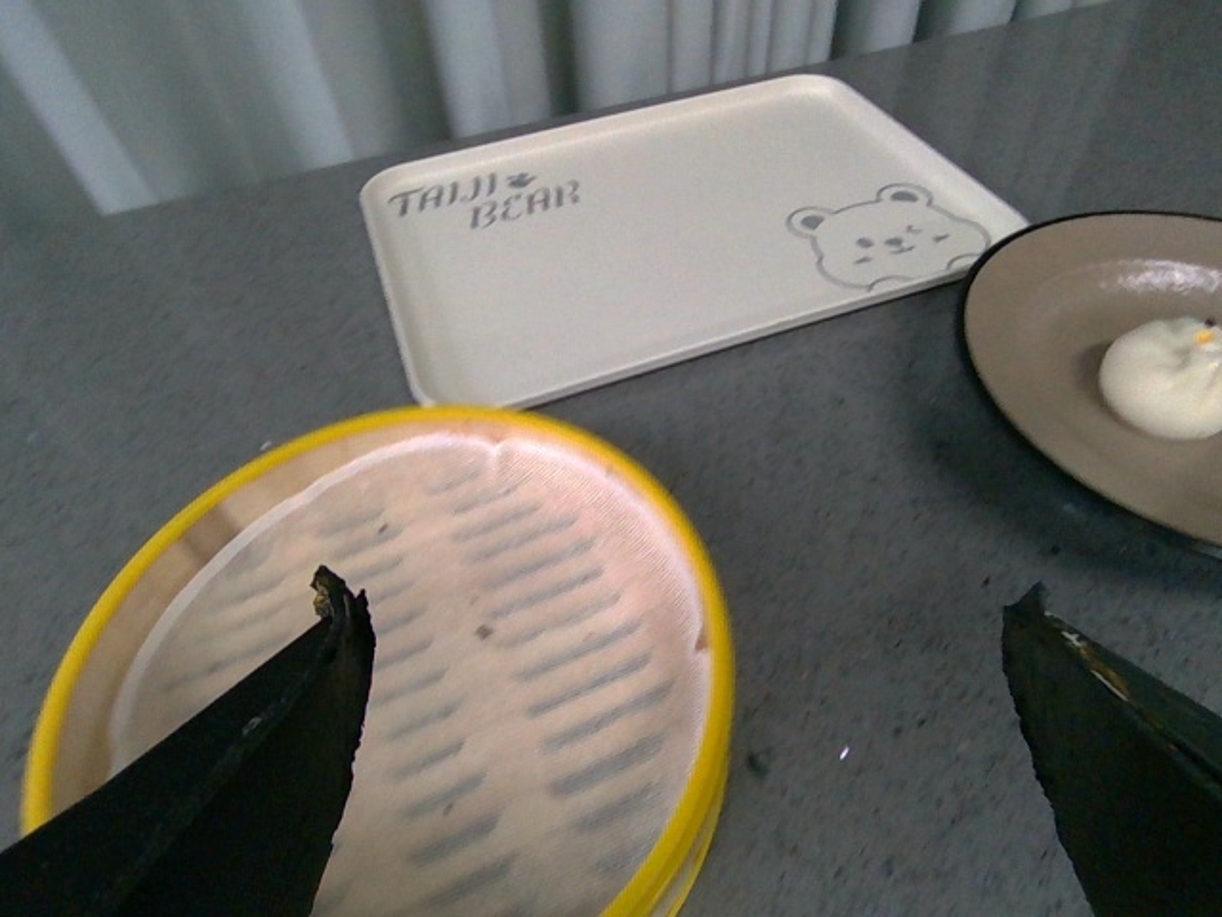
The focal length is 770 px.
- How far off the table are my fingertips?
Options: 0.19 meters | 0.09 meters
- 0.19 meters
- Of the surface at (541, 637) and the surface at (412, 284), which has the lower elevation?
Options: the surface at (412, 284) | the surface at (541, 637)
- the surface at (412, 284)
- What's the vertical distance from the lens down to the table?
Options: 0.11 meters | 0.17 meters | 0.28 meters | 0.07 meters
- 0.28 meters
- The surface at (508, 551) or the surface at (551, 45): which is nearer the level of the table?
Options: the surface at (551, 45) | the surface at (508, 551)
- the surface at (508, 551)
